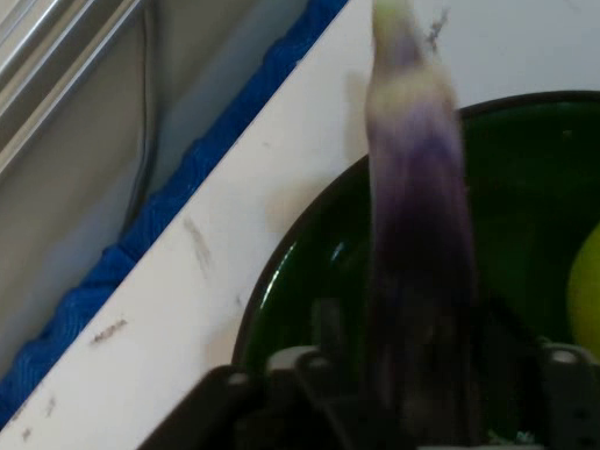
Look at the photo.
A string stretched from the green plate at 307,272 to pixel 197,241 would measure 0.059 metres.
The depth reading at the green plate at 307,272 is 0.266 metres.
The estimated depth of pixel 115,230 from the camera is 0.549 metres.
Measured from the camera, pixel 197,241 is 0.300 metres away.
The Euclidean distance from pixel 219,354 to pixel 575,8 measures 0.198 metres.
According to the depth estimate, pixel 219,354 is 0.288 metres from the camera.
